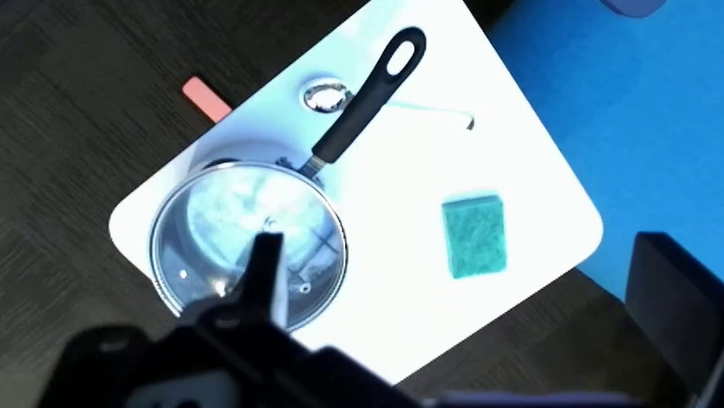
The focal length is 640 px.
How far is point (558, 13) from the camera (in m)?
0.783
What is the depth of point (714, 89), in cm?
80.5
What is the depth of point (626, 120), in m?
0.813
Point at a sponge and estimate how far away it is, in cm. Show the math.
Position in the image: (474, 240)
Edges: (445, 240), (504, 233)
Span in pixels = sqrt((504 - 445)^2 + (240 - 233)^2) = 59 px
Real span ≈ 6.1 cm
Depth = focal length * real span / span in pixels = 640 * 6.1 / 59 = 66.2 cm
